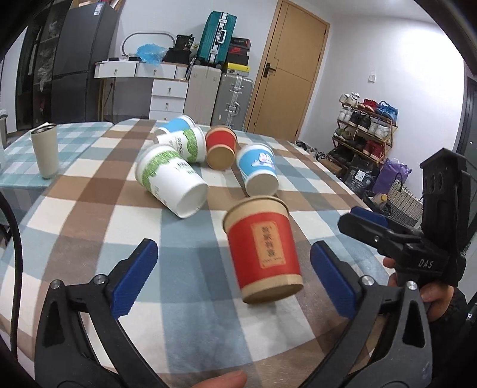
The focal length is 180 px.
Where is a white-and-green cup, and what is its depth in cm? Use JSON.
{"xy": [171, 180], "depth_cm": 23.1}
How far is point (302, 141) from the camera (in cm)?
319.0
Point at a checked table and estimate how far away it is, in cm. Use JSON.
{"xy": [89, 208], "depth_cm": 21.3}
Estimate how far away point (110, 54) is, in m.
1.498
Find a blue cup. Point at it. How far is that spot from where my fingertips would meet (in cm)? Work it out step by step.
Where the fingertips would meet: at (234, 237), depth ≈ 13.1 cm
Blue cup: at (259, 168), depth ≈ 31.9 cm
Forward = object depth - fingertip depth = 31.9 - 13.1 = 18.8 cm
Right of the fingertips ≈ 4.5 cm
Down from the fingertips ≈ -7.1 cm
Distance = √(forward² + right² + down²) = √(18.8² + 4.5² + (-7.1)²) = 20.6 cm
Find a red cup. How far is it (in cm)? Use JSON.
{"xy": [264, 251], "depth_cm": 14.8}
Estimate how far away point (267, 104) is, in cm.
267.2
